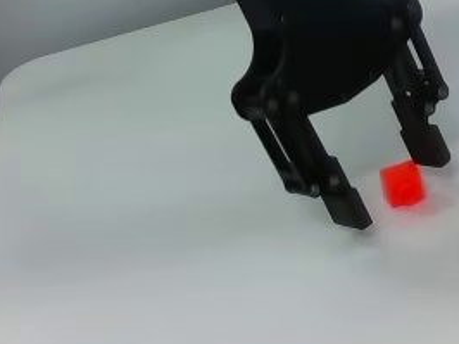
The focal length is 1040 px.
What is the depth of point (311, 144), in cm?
41.4
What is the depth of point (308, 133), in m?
0.41
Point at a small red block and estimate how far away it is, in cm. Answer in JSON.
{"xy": [404, 184], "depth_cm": 45.5}
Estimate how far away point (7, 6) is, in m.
0.75
